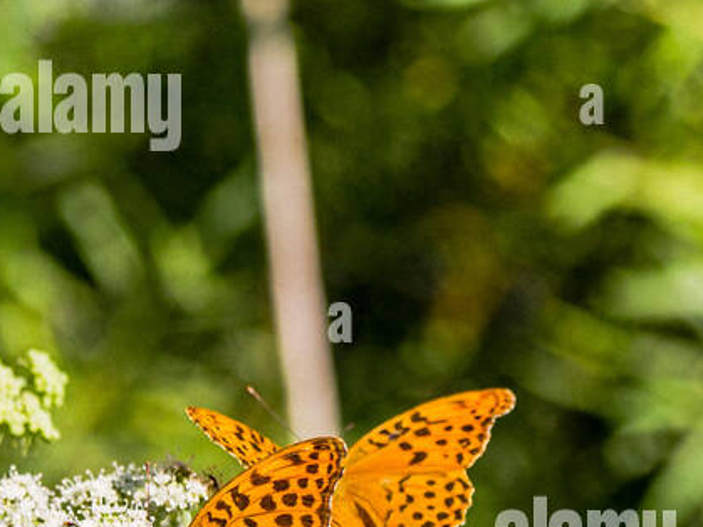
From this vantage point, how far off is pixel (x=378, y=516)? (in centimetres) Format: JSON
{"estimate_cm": 54.0}

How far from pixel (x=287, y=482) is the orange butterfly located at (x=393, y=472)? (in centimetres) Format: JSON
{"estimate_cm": 4.4}

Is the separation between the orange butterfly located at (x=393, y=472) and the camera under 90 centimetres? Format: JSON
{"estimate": true}

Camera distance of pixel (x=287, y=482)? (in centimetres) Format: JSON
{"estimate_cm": 49.8}

